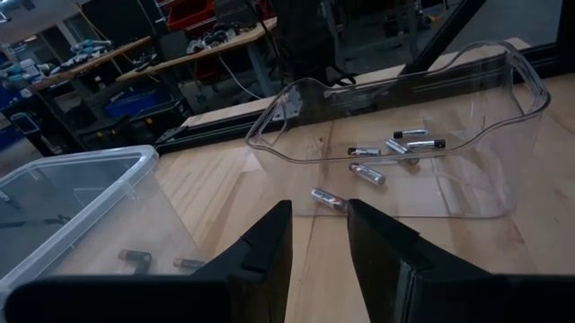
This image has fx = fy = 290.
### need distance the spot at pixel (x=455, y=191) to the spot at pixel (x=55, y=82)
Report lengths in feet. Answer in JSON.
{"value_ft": 11.6}

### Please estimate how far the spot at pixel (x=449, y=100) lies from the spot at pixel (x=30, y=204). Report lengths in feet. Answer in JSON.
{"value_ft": 1.9}

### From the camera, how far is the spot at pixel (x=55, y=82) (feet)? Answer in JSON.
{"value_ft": 9.0}

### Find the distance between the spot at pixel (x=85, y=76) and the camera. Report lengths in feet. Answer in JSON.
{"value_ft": 9.5}

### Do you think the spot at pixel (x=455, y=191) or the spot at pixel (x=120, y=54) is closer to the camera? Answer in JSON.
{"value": "spot at pixel (x=455, y=191)"}

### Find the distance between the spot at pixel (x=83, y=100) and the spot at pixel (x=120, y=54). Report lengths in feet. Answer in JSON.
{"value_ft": 2.0}

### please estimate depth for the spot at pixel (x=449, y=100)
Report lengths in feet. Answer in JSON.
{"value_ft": 1.4}

